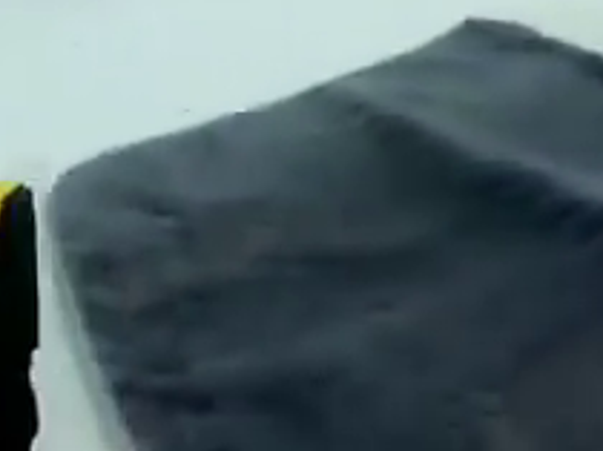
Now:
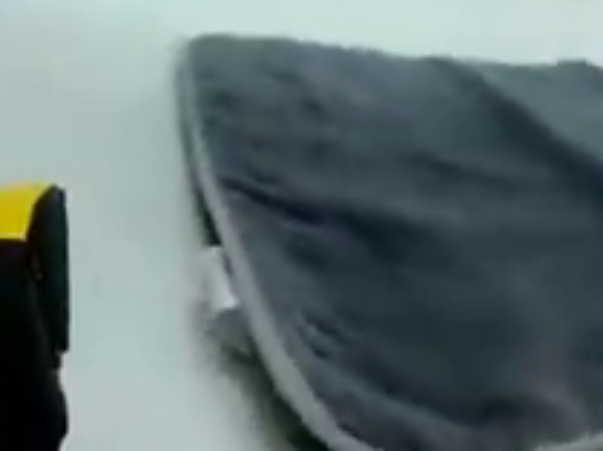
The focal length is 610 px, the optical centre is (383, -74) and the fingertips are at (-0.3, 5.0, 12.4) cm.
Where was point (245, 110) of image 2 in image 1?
[124, 275]
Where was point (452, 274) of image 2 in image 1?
[380, 418]
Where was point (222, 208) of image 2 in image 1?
[120, 431]
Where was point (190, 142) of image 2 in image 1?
[78, 339]
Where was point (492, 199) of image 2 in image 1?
[405, 282]
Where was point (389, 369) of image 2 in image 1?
out of view
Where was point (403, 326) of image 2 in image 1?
out of view
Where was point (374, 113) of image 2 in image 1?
[251, 212]
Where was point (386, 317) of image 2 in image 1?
out of view
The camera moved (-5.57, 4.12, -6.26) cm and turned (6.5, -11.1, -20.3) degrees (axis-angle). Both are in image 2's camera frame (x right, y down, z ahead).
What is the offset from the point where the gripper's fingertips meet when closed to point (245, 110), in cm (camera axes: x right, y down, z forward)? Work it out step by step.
Match in image 1: (124, 275)
Lens distortion: too large to triangulate
Estimated depth ~ 28.5 cm
Right of the camera ~ -6.8 cm
Down from the camera ~ 9.0 cm
From the fingertips = (right, down, depth) - fingertips = (-6.8, 9.0, 28.5) - (-0.3, 5.0, 12.4) = (-6.5, 4.0, 16.1) cm
If I closed now, would that point be between the fingertips? no
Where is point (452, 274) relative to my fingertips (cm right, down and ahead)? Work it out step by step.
Match in image 1: (380, 418)
Lens distortion: too large to triangulate
Estimated depth ~ 19.1 cm
Right of the camera ~ 2.4 cm
Down from the camera ~ 12.4 cm
From the fingertips = (right, down, depth) - fingertips = (2.4, 12.4, 19.1) - (-0.3, 5.0, 12.4) = (2.7, 7.4, 6.7) cm
If I closed now, would that point be between the fingertips? no
